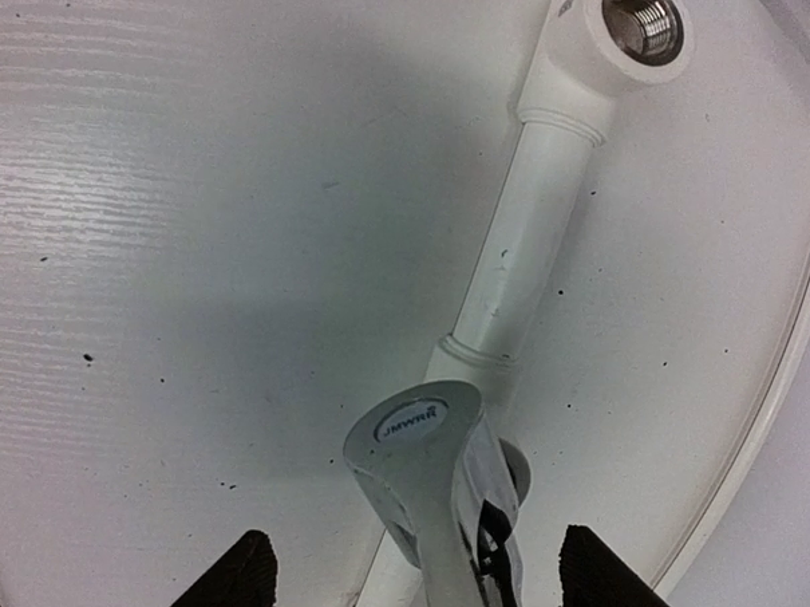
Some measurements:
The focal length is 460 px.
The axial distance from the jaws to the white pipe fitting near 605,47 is 0.065 metres.
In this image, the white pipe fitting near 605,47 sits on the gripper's right.
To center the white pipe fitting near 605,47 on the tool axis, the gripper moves 0.049 metres to the right and 0.108 metres up.
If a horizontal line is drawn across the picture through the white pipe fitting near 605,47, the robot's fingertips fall below it.
